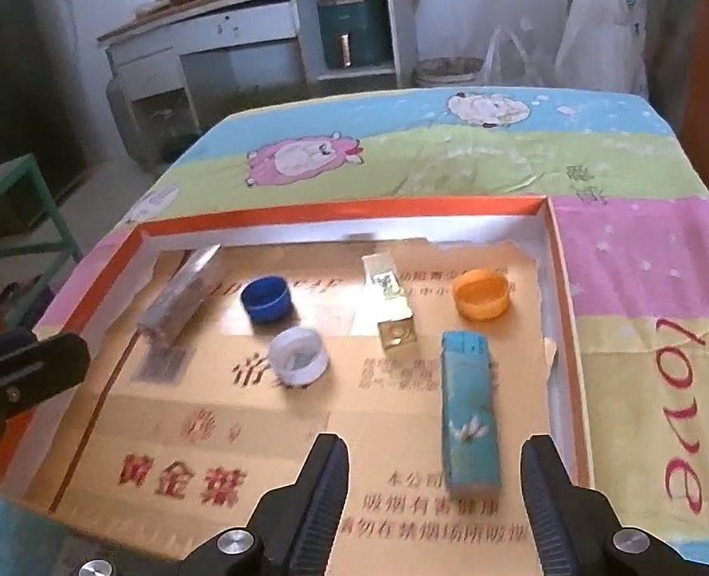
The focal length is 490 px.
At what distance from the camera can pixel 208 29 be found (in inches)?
60.45

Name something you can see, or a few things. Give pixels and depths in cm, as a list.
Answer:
- teal lighter (468, 408): 20.1 cm
- gold box (390, 309): 24.6 cm
- orange-rimmed shallow box (561, 317): 21.9 cm
- patterned box (179, 297): 29.5 cm
- white cap (298, 356): 24.8 cm
- blue cap (266, 297): 29.5 cm

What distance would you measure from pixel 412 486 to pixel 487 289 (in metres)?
0.116

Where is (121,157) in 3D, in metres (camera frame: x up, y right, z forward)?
(0.758, -1.378, 2.574)

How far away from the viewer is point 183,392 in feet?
0.848

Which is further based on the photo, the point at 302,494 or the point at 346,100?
the point at 346,100

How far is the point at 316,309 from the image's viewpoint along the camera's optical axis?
28.6 centimetres

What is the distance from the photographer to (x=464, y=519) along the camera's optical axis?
0.578 ft

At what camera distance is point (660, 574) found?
5.6 centimetres

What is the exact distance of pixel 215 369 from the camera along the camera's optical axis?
0.873 ft

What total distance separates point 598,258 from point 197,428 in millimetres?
253

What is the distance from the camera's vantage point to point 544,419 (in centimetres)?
20.0

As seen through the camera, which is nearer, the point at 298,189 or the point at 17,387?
the point at 17,387

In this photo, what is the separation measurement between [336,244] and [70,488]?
228 millimetres

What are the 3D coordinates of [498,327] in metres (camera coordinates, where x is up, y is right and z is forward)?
(-0.020, 0.074, 0.245)

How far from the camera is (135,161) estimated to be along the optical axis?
2279 millimetres

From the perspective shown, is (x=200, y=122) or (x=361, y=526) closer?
(x=361, y=526)

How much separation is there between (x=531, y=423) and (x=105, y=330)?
281mm
